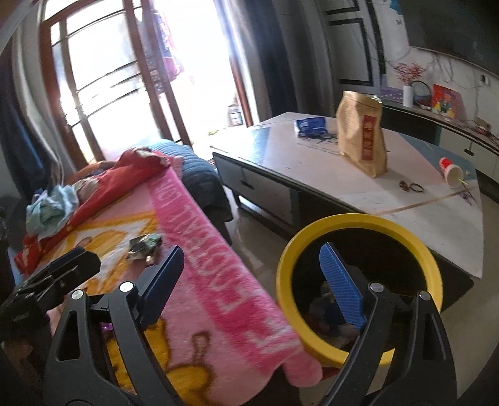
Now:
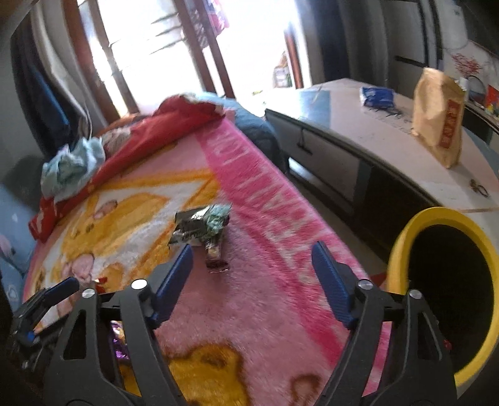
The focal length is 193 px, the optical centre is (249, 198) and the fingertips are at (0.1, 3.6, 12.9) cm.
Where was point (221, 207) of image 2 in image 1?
[156, 234]
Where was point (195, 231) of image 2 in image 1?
[141, 249]
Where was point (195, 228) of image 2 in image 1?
[140, 248]
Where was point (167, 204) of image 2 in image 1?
[125, 236]
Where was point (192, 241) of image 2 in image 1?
[139, 256]
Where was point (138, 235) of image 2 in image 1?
[107, 259]
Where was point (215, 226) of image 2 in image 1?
[151, 244]
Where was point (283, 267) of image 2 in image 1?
[190, 267]
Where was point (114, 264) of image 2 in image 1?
[92, 279]
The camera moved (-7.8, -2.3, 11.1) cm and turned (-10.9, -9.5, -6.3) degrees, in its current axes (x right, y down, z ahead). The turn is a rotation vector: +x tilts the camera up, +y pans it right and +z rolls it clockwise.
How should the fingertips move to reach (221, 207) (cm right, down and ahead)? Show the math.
Match in image 1: (156, 234)
Lens distortion: too large to triangulate
Estimated depth ≈ 21.0 cm
Right of the camera = (x − centre x) × depth / focal length = (221 − 249) × 21.0 / 193 = -3.0 cm
Down from the camera = (y − centre y) × depth / focal length = (207 − 198) × 21.0 / 193 = 1.0 cm
Offset = (right, down, depth) − fingertips = (-3.0, 1.0, 21.0) − (0.1, 3.6, 12.9) = (-3.1, -2.6, 8.1) cm
Between the fingers? no
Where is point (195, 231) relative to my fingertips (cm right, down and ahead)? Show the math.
Match in image 1: (141, 249)
Lens distortion: too large to triangulate
Estimated depth ≈ 19.1 cm
Right of the camera ≈ -5.5 cm
Down from the camera ≈ 3.3 cm
Offset = (right, down, depth) − fingertips = (-5.5, 3.3, 19.1) − (0.1, 3.6, 12.9) = (-5.6, -0.3, 6.2) cm
Between the fingers? no
